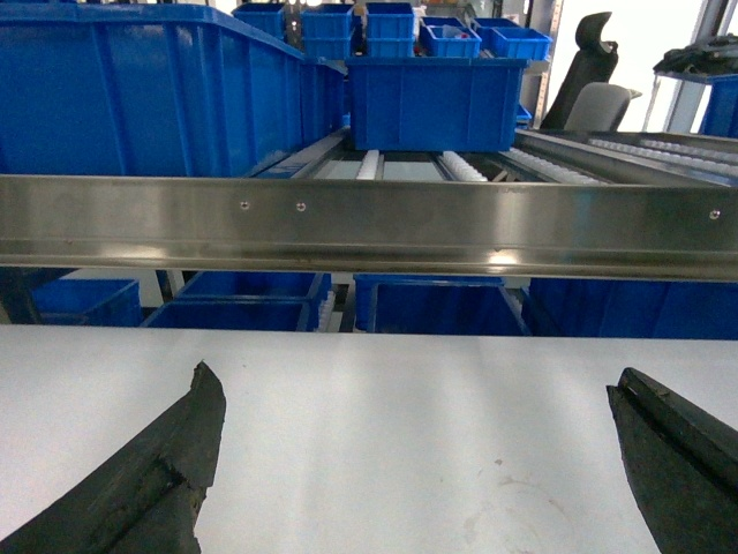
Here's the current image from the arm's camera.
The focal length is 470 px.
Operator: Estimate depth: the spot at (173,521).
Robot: about 0.083 m
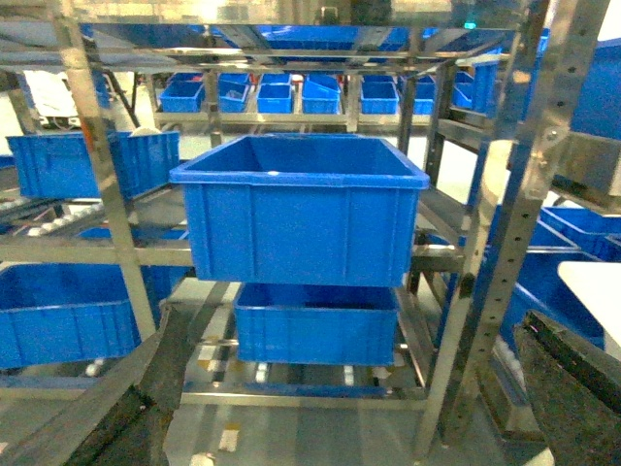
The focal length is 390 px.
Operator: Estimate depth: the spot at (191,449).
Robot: about 1.100 m
